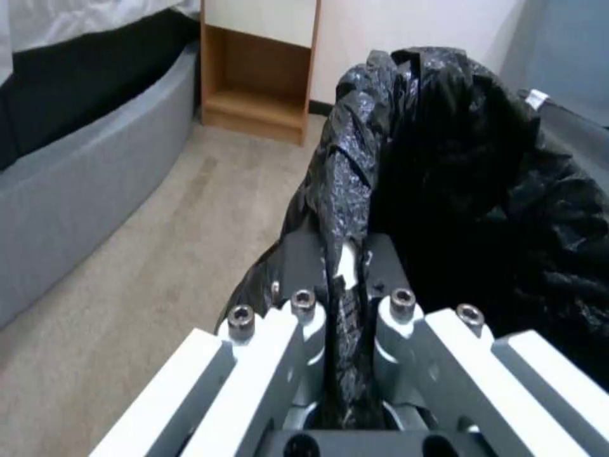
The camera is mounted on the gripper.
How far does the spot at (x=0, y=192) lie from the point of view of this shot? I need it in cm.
47.1 centimetres
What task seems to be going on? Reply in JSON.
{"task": "handling a black trash bag with a gripper"}
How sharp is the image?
The image is somewhat soft and grainy, with little fine detail.
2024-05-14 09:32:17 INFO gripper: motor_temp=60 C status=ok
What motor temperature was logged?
The logged motor temperature was 60 C.
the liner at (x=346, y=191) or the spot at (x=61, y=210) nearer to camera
the liner at (x=346, y=191)
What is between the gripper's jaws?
Part of a black plastic bag
